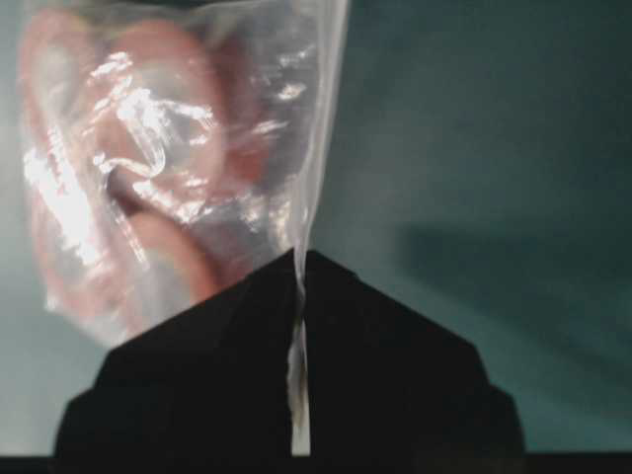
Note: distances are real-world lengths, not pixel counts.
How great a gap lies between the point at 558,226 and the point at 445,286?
32 mm

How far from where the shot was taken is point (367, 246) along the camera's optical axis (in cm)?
17.2

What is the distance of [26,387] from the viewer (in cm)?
33.9

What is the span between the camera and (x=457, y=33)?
5.60 inches

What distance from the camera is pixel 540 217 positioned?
0.455 ft

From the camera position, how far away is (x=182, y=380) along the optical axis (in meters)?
0.082

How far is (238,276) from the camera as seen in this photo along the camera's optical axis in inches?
7.57

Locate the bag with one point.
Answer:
(177, 157)

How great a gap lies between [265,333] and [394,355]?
0.075 ft

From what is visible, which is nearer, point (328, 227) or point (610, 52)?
point (610, 52)

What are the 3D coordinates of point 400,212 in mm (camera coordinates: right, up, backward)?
(22, 9, -163)

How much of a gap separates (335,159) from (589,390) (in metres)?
0.084

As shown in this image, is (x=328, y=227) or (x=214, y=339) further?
(x=328, y=227)

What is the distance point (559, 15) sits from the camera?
12.8 centimetres

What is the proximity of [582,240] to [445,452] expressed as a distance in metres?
0.074

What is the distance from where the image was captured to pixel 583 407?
0.465 ft

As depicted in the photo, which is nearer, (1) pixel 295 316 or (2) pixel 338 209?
(1) pixel 295 316

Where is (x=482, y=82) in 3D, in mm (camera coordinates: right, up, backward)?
(37, 36, -141)
